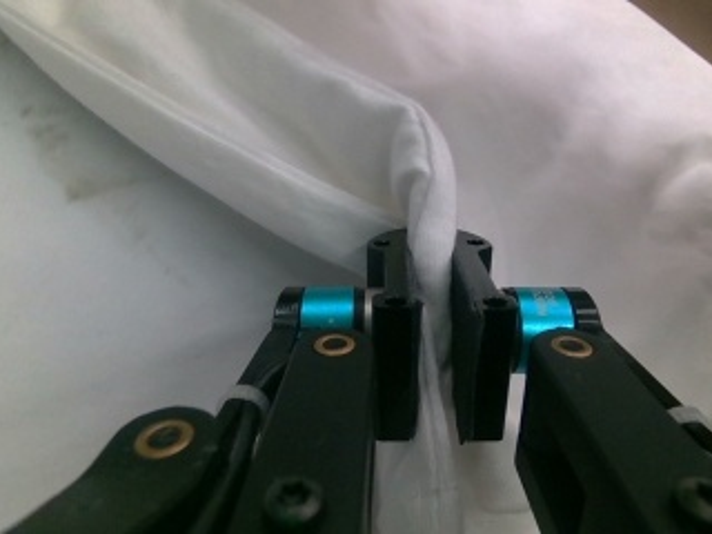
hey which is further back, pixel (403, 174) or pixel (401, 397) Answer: Pixel (403, 174)
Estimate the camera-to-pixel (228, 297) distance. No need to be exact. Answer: 11 centimeters
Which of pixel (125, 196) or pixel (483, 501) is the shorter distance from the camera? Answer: Pixel (483, 501)
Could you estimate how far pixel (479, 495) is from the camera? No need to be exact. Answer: 9 centimeters
